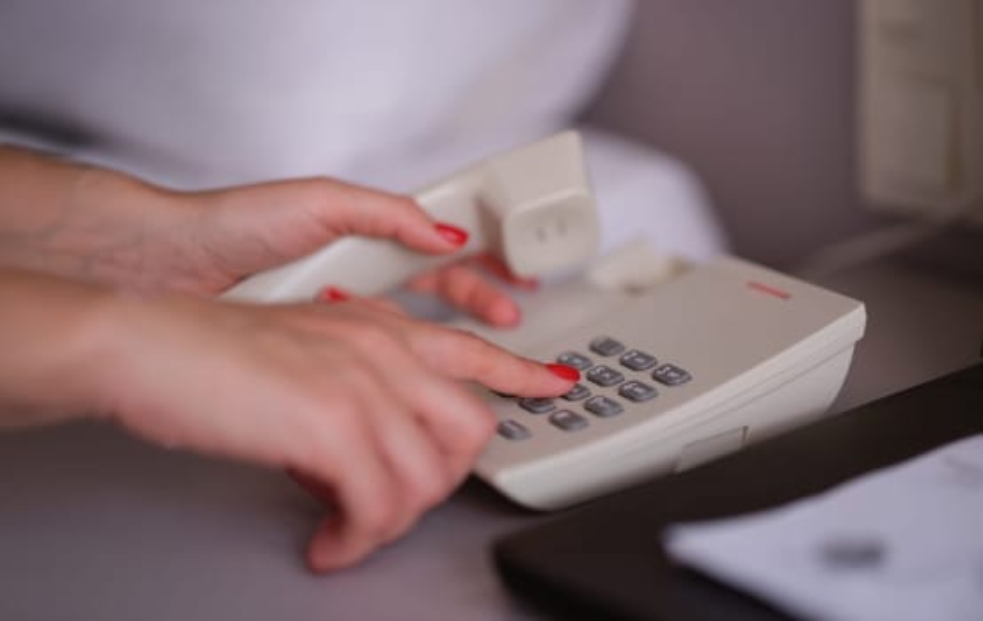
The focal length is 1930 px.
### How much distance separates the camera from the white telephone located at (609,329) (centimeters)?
The white telephone located at (609,329) sits 74.8 centimeters from the camera.

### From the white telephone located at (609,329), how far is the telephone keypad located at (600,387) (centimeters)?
The vector from the white telephone located at (609,329) to the telephone keypad located at (600,387) has a length of 4.5 centimeters.

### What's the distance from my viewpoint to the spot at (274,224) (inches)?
The z-distance from the camera to the spot at (274,224) is 31.4 inches.

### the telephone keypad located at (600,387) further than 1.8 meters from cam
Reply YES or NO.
NO

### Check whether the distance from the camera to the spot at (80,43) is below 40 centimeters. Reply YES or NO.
NO

